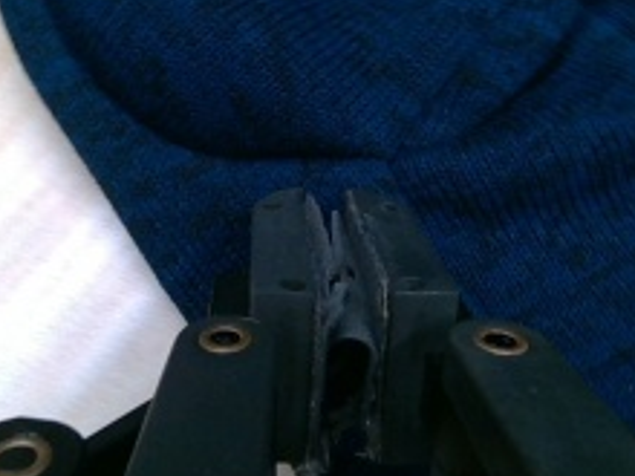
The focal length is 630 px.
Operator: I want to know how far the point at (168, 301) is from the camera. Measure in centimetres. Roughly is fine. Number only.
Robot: 11
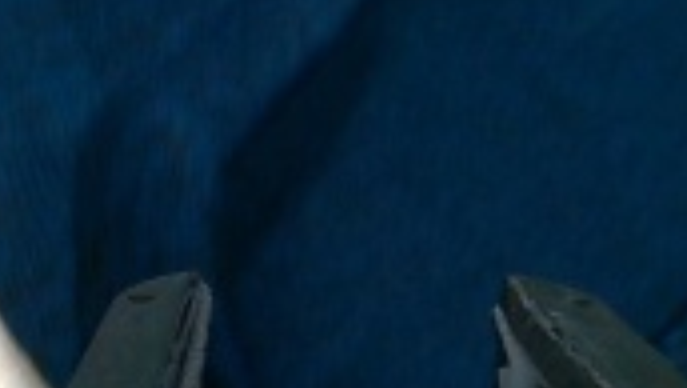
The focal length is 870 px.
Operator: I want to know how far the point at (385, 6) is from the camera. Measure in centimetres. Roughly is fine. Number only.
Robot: 21
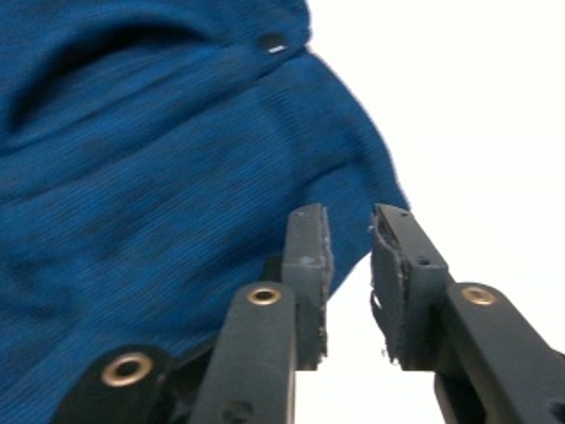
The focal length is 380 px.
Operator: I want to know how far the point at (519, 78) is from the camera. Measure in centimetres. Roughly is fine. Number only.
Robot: 20
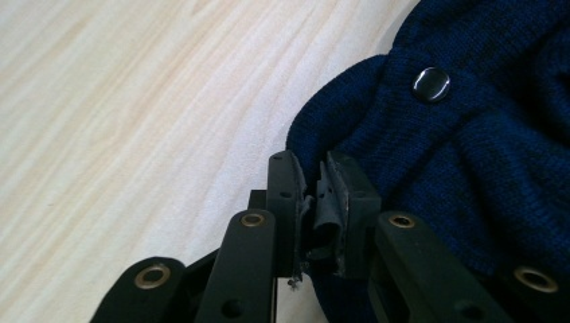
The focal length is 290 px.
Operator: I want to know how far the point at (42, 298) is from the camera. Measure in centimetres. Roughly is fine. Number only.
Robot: 13
